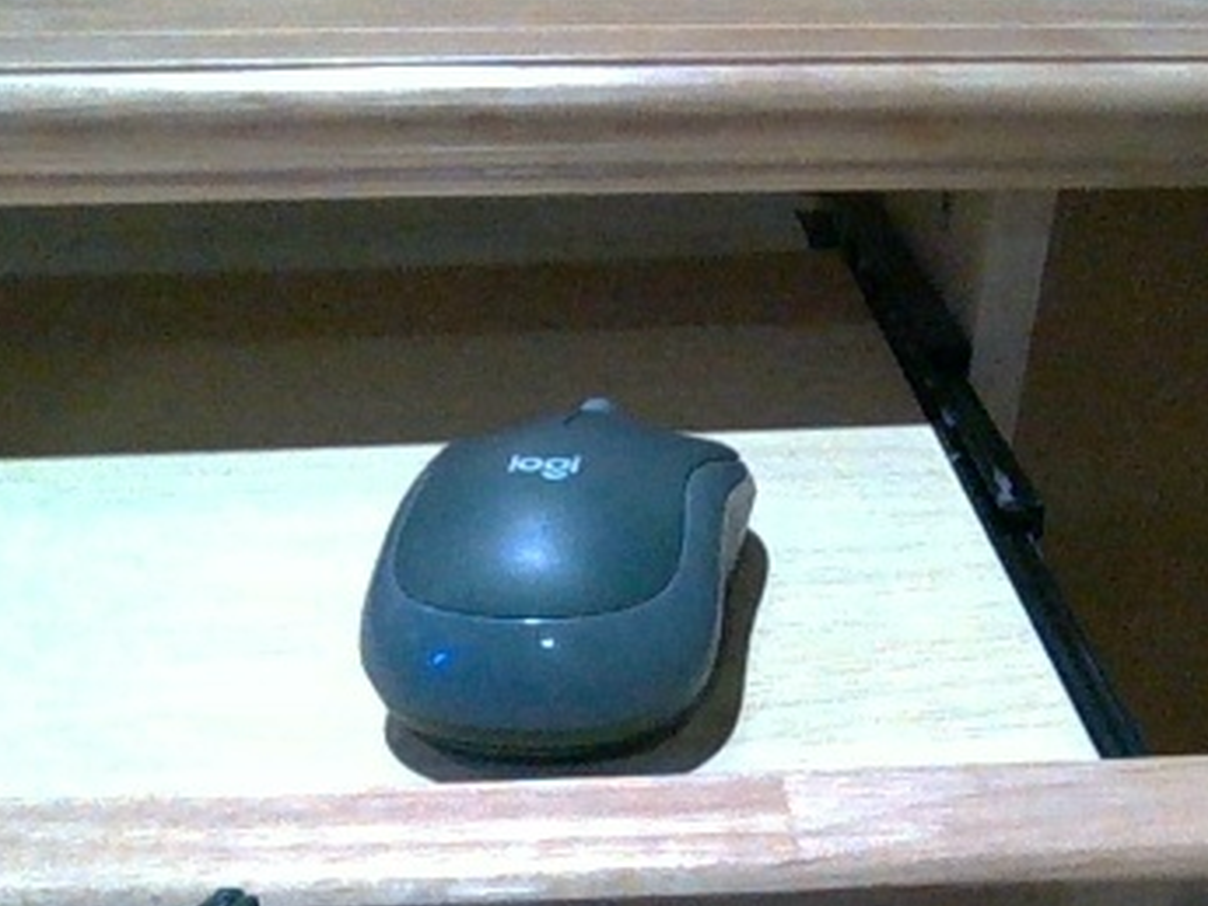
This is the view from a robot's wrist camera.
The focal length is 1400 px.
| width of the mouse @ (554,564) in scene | 0.058 meters |
